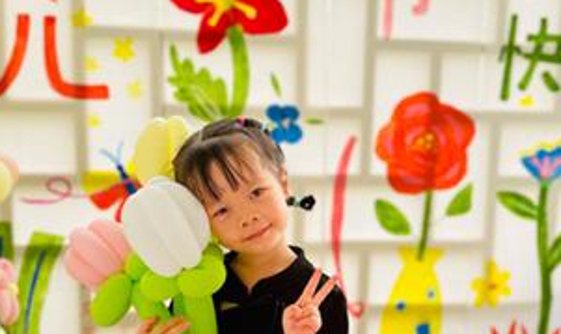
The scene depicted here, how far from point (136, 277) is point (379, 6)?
251 centimetres

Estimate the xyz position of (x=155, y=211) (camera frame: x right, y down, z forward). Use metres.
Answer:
(-0.14, 0.05, 1.00)

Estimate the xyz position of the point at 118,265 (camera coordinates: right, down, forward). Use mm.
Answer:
(-199, 122, 1074)

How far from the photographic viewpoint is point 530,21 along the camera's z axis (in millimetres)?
3447

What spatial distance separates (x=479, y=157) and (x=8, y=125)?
6.08 feet

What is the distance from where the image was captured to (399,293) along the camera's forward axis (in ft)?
11.6

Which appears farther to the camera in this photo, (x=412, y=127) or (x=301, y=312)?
(x=412, y=127)

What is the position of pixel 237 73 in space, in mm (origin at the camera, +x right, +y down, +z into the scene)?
(-163, -360, 3351)

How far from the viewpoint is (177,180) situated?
109 cm

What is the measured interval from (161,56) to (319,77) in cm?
62

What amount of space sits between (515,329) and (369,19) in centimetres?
145

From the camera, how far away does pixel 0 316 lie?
8.18 feet

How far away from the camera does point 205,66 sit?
3.34m

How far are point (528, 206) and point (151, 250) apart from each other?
2.80 m

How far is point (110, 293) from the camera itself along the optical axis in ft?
3.48

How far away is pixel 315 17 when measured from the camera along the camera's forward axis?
3.37m

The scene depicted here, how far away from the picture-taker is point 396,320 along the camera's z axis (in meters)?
3.54

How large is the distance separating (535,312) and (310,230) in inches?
41.3

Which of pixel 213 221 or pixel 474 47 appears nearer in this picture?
pixel 213 221

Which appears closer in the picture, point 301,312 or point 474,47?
point 301,312

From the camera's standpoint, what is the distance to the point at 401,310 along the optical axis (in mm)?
3539
